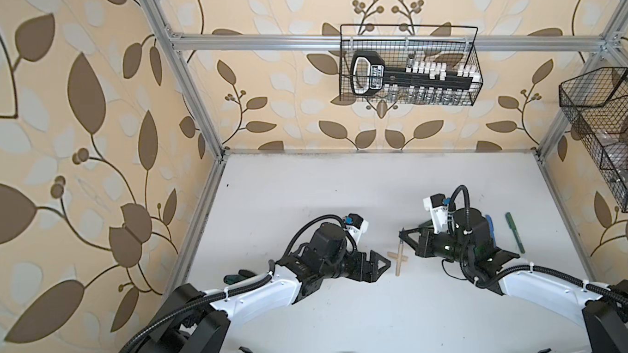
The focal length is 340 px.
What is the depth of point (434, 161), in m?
1.21
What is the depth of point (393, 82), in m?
0.86
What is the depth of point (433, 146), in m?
1.23
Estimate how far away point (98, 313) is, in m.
0.71
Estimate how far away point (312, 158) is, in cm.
121.7
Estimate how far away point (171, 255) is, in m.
1.00
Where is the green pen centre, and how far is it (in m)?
(508, 216), 1.046 m
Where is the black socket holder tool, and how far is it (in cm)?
(368, 75), 84.8 cm
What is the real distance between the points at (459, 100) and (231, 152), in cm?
82.7
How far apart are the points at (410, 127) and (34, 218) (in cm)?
98.2
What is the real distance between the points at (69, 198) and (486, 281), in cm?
80.6
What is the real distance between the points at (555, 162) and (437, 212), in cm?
66.3
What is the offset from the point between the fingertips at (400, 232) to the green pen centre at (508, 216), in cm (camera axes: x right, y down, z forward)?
35.5, -2.2, 19.4
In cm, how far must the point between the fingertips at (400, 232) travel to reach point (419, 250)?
10.5
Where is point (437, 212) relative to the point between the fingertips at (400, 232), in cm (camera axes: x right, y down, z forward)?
7.7, -5.5, -6.3
